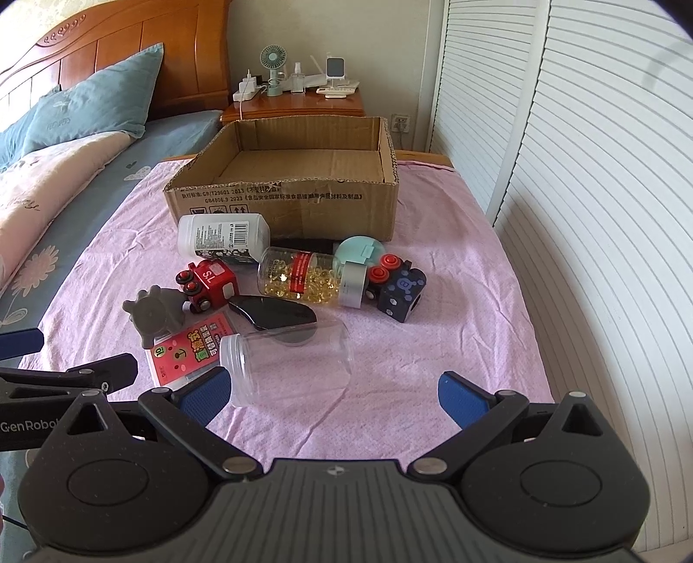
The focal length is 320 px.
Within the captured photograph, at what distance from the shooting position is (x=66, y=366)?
0.239m

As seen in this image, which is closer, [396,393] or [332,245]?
[396,393]

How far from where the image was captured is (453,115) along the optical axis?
98.2cm

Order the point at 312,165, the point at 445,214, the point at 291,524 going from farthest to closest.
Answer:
the point at 312,165 → the point at 445,214 → the point at 291,524

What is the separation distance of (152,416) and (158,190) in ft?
1.625

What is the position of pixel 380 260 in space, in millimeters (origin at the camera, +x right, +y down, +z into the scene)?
(42, -33, 295)

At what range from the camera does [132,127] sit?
812mm

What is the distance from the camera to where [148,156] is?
29.68 inches

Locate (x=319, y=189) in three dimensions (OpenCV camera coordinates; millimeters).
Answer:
(-15, -103, 297)

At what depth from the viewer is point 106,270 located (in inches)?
13.08

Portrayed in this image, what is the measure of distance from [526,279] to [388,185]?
0.437 metres

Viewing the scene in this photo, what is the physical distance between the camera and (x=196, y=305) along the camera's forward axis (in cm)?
27.5

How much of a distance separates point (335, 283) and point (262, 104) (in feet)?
3.151

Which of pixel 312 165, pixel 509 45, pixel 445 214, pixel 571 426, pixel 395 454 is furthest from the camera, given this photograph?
pixel 509 45

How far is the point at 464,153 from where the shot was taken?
93.3 cm

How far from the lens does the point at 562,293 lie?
446 millimetres

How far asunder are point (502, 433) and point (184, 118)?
1.272 metres

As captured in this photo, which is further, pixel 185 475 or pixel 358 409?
pixel 358 409

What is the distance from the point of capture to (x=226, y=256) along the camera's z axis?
291 mm

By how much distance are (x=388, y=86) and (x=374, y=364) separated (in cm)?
132.4

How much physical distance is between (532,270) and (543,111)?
0.312 meters

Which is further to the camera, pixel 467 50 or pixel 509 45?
pixel 467 50

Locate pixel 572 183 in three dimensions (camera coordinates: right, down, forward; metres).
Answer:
(0.386, -0.184, 0.395)
